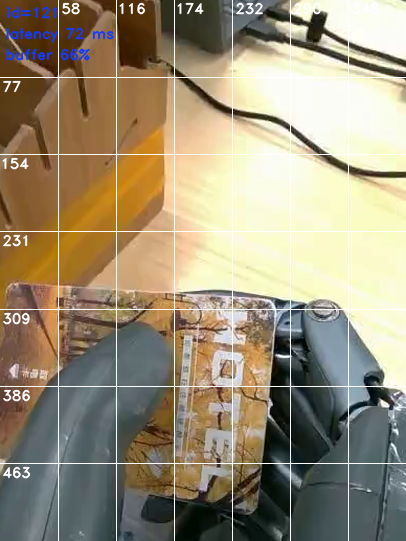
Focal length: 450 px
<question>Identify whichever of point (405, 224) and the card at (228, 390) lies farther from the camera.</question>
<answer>Point (405, 224)</answer>
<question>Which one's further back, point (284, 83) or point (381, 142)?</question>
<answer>Point (284, 83)</answer>
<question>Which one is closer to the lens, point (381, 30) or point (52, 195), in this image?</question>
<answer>Point (52, 195)</answer>
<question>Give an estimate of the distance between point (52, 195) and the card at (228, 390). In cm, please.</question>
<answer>13.2 cm</answer>
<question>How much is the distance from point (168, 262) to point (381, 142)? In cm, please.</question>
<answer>22.6 cm</answer>
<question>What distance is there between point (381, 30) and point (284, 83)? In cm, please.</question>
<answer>16.9 cm</answer>
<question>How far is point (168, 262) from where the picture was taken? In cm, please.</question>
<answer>28.1 cm</answer>
